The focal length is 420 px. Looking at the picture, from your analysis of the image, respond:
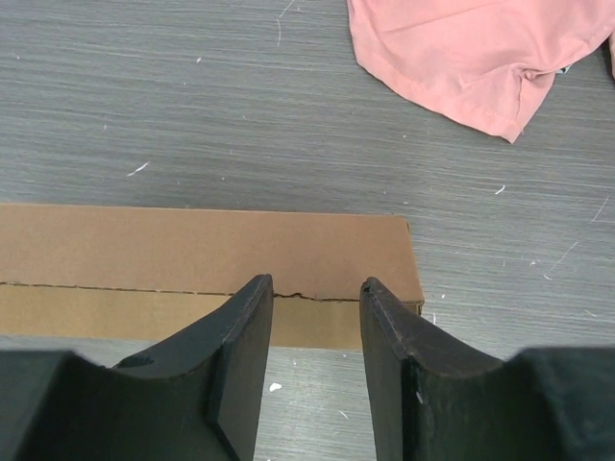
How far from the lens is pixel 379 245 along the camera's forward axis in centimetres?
18.7

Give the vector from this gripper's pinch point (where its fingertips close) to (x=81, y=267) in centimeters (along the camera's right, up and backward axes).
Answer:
(-10.3, 0.3, -3.9)

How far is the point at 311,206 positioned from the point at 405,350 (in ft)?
1.024

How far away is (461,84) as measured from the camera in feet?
1.227

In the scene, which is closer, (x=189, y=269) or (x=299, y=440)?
(x=189, y=269)

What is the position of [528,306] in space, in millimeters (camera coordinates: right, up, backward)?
(199, -68, -363)

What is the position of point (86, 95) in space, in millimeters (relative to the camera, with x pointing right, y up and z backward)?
(-218, 134, -418)

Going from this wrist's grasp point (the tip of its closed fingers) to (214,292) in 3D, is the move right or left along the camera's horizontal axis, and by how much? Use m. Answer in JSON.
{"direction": "left", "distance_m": 0.042}

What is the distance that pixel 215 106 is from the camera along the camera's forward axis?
1.338 ft

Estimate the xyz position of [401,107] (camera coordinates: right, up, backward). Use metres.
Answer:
(0.090, 0.118, -0.395)

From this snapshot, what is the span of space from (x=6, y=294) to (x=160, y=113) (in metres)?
0.266

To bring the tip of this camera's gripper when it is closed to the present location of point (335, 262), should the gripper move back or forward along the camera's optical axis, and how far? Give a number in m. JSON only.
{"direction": "forward", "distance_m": 0.032}

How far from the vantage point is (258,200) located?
392 millimetres

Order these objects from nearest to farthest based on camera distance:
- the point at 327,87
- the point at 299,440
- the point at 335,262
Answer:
the point at 335,262, the point at 299,440, the point at 327,87

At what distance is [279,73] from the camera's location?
40.8 cm

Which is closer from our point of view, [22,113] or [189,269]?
[189,269]

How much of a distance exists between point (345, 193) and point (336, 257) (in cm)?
21.1

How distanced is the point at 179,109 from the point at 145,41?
0.269 feet

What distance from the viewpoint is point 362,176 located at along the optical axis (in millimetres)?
389

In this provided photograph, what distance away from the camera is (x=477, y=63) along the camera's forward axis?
14.71 inches

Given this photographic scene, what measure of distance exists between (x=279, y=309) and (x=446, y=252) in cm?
24.4

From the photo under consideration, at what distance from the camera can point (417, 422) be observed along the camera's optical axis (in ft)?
0.201

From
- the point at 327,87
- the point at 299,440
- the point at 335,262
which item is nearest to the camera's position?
the point at 335,262

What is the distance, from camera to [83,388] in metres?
0.038

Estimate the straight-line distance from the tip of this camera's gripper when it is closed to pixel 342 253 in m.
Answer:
0.040

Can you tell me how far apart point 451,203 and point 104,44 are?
0.377m
